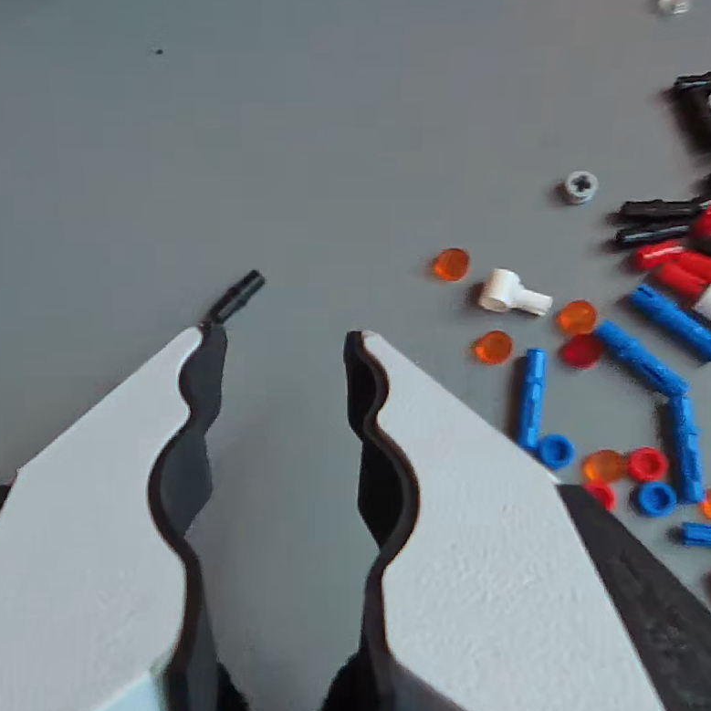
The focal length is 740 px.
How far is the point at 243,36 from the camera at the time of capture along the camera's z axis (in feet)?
0.72

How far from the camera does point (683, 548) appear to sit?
166 mm

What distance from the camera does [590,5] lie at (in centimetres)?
21.8

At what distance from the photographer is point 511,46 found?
215 millimetres

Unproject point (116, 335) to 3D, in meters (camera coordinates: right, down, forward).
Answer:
(-0.064, -0.005, 0.189)

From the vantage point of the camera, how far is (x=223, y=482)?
0.17 m

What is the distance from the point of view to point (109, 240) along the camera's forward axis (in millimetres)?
199

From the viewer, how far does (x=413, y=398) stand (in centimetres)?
11.3

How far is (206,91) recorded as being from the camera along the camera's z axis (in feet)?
0.70

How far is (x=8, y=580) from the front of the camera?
7.6cm

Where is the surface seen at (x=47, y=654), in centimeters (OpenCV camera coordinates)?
(-3.1, 3.0, 6.8)
